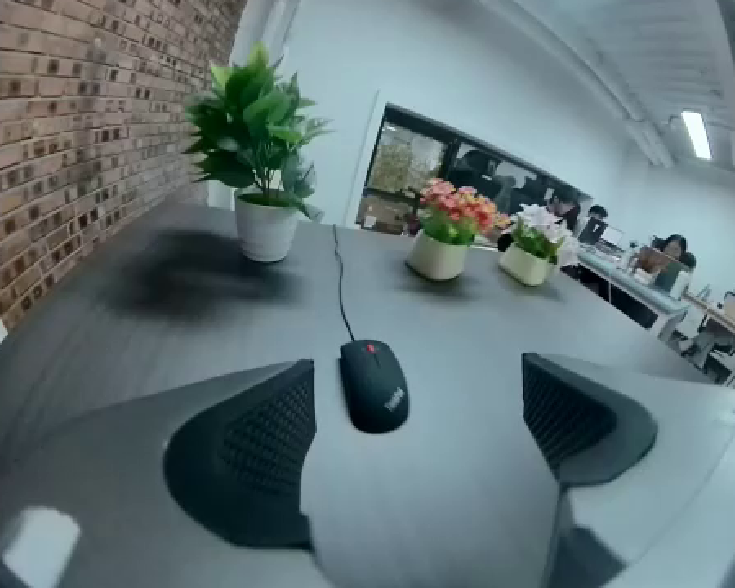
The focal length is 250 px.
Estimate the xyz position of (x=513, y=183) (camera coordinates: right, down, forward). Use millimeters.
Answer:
(1381, -1032, 1913)

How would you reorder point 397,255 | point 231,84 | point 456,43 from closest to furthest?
point 231,84
point 397,255
point 456,43

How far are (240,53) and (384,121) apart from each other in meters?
1.42

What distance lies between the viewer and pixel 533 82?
5.437 feet

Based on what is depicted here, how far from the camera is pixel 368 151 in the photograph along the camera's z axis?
1995 mm

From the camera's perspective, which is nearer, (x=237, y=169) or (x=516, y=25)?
(x=237, y=169)

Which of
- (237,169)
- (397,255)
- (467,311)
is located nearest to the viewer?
(237,169)

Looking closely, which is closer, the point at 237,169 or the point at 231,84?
the point at 231,84

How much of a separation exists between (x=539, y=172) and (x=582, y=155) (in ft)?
2.73

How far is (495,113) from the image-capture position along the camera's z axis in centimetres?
188.1

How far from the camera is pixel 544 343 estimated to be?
0.36 m

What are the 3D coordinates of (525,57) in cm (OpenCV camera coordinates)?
(156.6, -245.9, 148.8)

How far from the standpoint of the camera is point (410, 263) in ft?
1.63

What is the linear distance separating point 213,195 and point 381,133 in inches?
66.89

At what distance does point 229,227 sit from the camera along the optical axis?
1.552 ft

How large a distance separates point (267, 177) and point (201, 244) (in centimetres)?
17.4

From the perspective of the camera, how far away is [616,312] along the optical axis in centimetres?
53.2

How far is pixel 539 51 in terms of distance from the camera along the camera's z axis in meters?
1.42

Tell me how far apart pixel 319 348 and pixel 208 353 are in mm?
116

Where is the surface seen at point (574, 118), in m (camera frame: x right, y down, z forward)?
(2.572, -2.174, 1.904)

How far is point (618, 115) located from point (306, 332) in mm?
3954

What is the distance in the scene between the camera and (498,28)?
130.7cm
